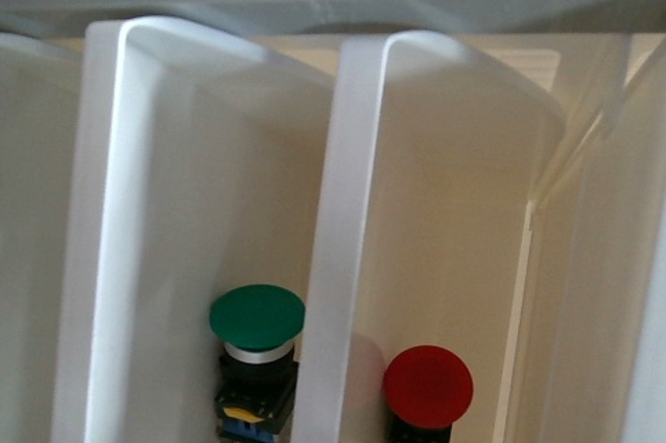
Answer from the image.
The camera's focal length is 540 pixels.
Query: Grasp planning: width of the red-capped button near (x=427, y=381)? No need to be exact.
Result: About 0.04 m, judging by the image.
